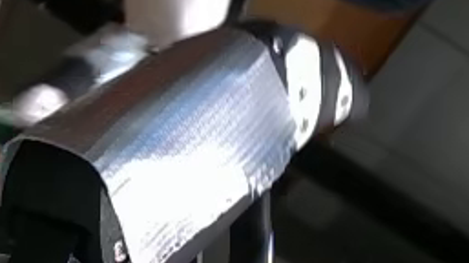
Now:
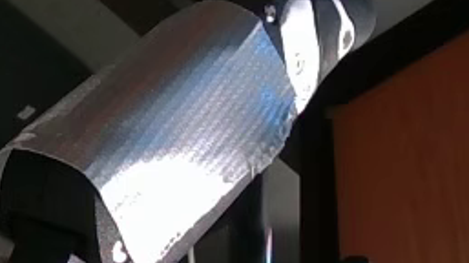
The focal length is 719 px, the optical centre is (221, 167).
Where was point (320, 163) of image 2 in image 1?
out of view
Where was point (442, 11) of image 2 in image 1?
out of view
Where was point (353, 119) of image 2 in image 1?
out of view
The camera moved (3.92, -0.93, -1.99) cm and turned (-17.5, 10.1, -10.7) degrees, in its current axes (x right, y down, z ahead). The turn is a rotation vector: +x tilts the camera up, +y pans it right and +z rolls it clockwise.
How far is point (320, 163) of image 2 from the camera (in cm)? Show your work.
Match in image 1: out of view, so can't triangulate
Estimated depth ~ 84.9 cm
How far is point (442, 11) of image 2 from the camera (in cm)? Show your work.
Match in image 1: out of view, so can't triangulate
Estimated depth ~ 83.3 cm
